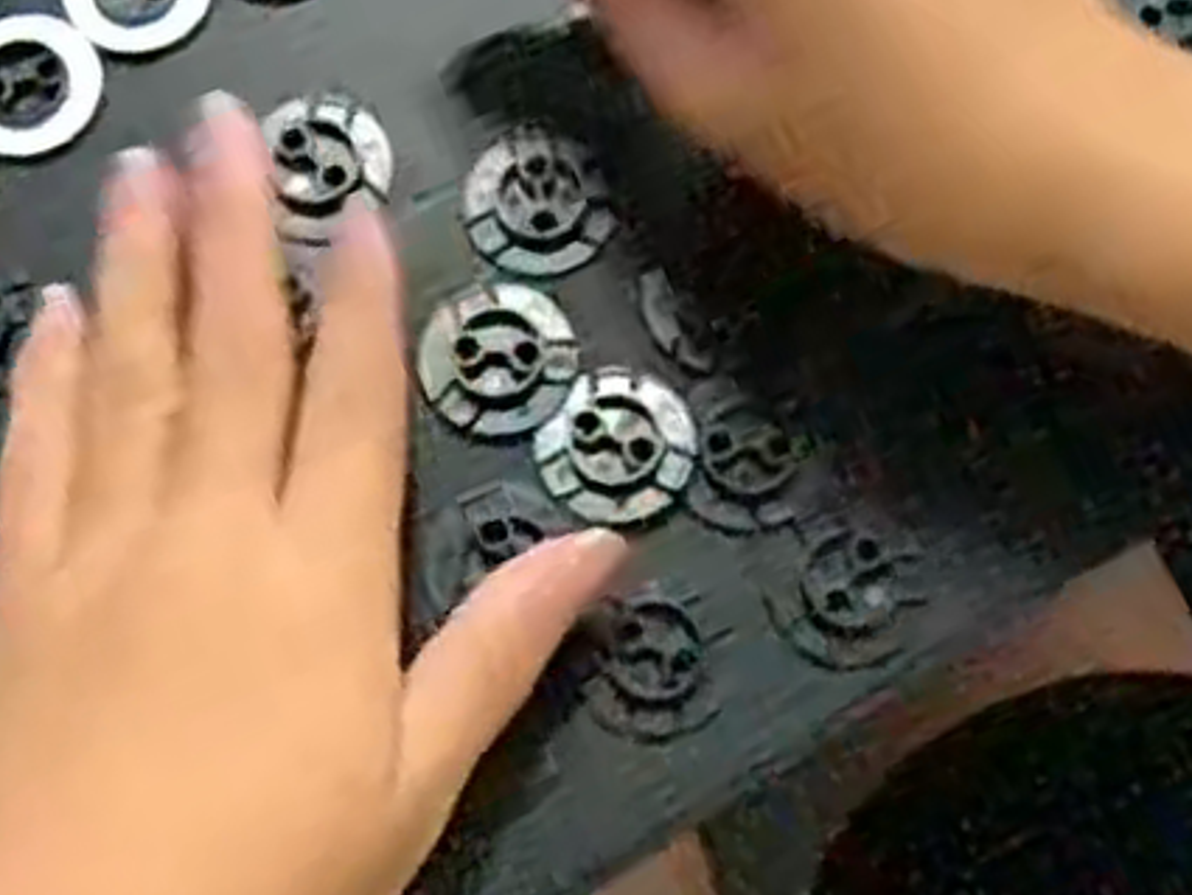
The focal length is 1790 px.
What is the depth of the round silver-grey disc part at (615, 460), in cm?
31.4
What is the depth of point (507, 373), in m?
0.318
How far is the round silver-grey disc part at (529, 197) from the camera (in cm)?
32.8
